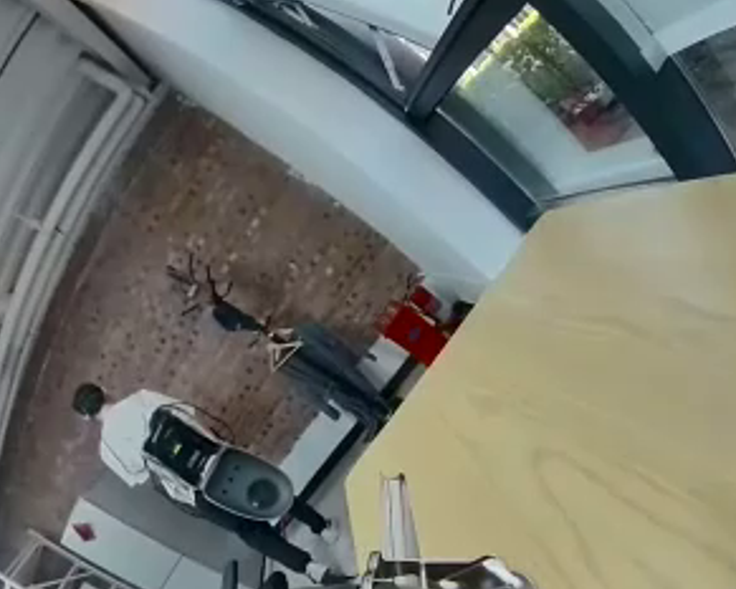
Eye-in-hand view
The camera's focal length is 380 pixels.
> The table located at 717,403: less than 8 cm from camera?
no
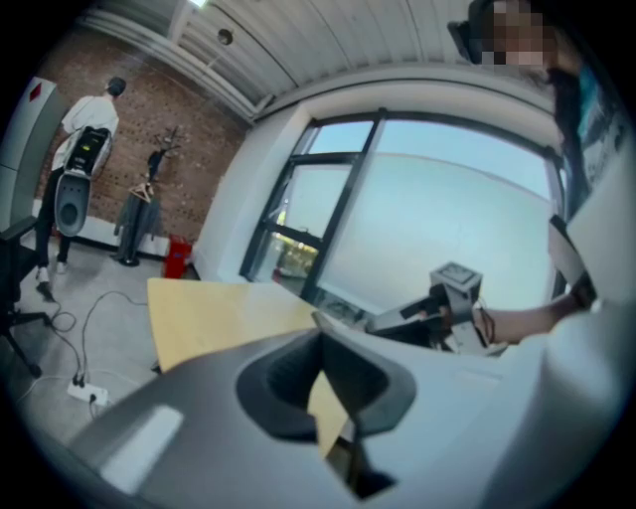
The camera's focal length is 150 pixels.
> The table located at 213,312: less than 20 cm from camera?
no
